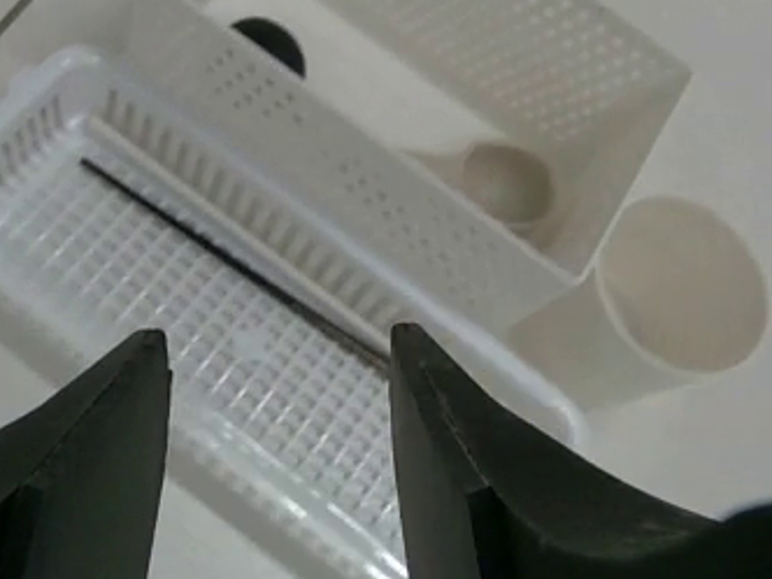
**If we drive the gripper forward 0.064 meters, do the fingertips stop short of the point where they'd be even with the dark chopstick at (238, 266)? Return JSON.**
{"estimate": true}

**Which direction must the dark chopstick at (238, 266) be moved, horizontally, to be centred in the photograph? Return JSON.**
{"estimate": "right"}

